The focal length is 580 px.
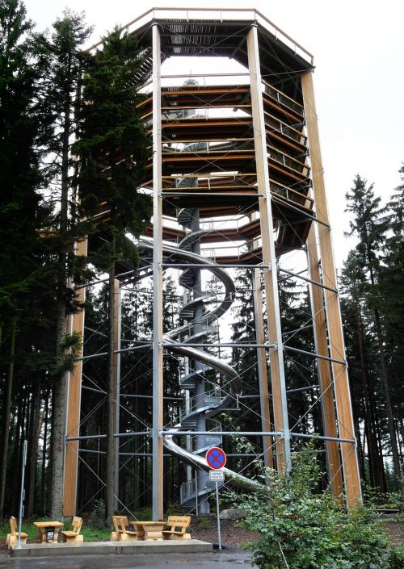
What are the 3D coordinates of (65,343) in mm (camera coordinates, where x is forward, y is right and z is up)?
(14336, -3414, -1470)

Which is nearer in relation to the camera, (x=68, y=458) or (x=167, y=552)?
(x=167, y=552)

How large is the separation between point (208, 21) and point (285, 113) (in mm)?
4519

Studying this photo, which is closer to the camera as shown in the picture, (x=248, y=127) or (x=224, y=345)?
(x=224, y=345)

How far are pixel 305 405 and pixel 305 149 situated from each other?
15.6 metres

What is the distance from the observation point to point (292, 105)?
2545 cm

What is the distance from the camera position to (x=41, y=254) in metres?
16.7

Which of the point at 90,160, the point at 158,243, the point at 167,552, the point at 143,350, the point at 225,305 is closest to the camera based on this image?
the point at 167,552

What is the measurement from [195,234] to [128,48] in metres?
7.28

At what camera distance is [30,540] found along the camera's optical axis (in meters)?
13.0

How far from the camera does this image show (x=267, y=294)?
19.3 metres

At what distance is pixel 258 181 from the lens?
20.2 m

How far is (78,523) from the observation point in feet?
42.3

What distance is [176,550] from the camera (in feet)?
35.7

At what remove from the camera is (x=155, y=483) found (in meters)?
16.5

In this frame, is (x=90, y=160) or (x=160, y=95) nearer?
(x=90, y=160)

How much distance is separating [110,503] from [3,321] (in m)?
5.51

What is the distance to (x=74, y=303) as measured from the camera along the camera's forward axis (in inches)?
599

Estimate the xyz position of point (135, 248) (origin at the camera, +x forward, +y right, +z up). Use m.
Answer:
(16.50, -1.91, 1.04)

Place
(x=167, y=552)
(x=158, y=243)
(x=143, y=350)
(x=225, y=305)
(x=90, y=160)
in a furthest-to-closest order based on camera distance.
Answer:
(x=143, y=350), (x=225, y=305), (x=158, y=243), (x=90, y=160), (x=167, y=552)

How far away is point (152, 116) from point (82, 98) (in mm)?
5206

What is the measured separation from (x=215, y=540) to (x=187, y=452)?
5095mm

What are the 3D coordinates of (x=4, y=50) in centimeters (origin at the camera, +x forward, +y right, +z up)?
(1717, -590, 700)
